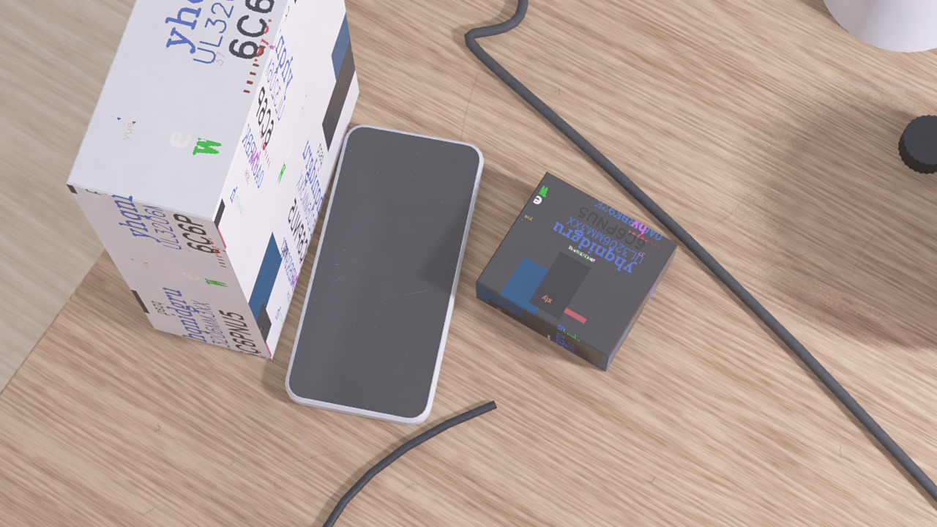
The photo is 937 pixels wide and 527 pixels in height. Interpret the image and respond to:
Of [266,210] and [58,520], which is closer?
[266,210]

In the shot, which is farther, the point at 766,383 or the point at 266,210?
the point at 766,383

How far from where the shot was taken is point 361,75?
92.5 cm

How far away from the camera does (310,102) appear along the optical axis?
0.809 m

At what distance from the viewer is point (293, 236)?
0.847 meters

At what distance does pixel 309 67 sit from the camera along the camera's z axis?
30.98 inches

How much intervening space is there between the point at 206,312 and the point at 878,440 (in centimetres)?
33.5

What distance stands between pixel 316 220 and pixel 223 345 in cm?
8.2

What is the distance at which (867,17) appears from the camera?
0.905 meters

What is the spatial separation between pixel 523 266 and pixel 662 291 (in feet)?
0.252

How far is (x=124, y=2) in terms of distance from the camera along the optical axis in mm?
1898

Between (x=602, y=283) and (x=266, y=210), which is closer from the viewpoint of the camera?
(x=266, y=210)

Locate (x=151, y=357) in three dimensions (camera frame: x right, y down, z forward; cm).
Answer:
(-16.1, 4.8, 87.3)

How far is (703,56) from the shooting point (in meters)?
0.926

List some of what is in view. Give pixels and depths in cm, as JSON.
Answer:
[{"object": "phone", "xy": [385, 275], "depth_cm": 87.7}]

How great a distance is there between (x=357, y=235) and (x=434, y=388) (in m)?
0.091

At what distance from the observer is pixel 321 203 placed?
0.896 m

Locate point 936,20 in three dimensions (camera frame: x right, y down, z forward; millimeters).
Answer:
(243, -126, 893)
